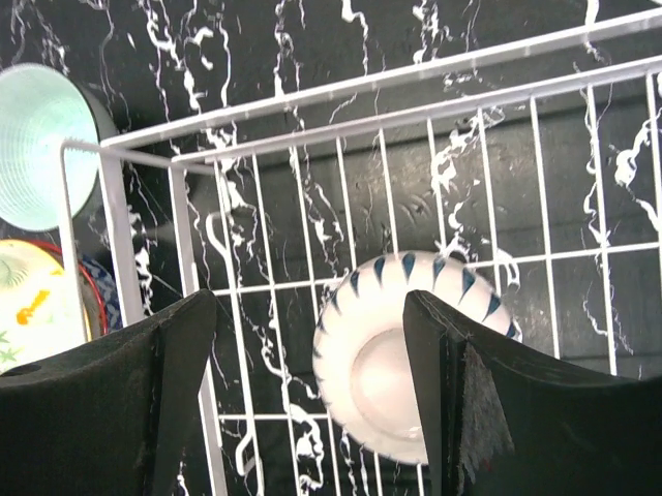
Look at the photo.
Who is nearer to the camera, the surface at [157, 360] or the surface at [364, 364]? the surface at [157, 360]
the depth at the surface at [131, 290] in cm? 21 centimetres
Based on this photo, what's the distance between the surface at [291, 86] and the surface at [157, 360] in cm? 24 centimetres
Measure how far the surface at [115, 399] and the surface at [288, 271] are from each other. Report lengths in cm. 22 centimetres
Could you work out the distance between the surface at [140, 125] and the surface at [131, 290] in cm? 17 centimetres
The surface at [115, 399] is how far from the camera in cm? 8 centimetres
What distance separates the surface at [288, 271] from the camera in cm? 30 centimetres
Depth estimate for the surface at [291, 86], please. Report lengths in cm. 28 centimetres
